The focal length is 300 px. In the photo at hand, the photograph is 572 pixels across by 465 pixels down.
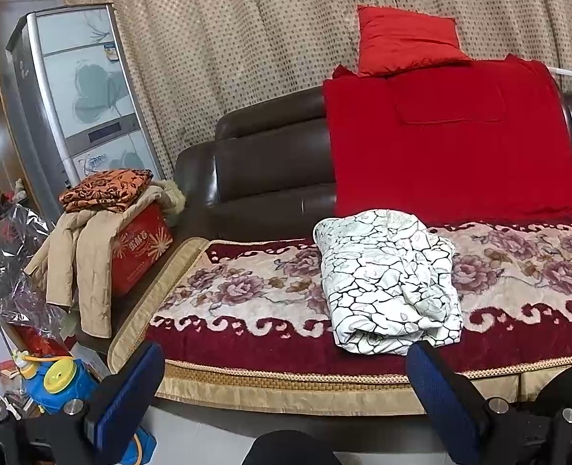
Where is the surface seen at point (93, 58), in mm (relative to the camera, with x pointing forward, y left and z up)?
(1053, 933, 882)

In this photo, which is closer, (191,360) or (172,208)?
(191,360)

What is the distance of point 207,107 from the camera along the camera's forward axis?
1.337m

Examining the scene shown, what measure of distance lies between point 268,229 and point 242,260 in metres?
0.168

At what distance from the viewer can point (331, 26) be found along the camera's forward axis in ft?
3.442

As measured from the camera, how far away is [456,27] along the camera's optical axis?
928mm

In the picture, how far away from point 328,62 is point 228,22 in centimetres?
50.6

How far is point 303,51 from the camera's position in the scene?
1134mm

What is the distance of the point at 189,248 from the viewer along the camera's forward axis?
41.57 inches

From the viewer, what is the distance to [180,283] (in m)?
0.926

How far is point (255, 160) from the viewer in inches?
44.94

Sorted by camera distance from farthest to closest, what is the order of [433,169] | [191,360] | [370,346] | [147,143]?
[147,143]
[433,169]
[191,360]
[370,346]

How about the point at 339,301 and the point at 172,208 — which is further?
the point at 172,208

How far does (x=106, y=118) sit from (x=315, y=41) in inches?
40.37

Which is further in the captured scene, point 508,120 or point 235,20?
point 235,20

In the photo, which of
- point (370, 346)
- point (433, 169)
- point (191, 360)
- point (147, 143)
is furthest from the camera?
point (147, 143)

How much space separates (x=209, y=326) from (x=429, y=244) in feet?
1.740

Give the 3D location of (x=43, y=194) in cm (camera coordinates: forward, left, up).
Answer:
(110.1, 118.5, 21.5)

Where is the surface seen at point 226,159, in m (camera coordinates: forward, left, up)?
(1.203, 0.248, 0.308)

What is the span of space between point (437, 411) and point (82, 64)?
64.24 inches

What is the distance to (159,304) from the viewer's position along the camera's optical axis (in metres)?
0.849

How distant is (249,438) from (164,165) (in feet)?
4.502

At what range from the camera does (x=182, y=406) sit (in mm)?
935
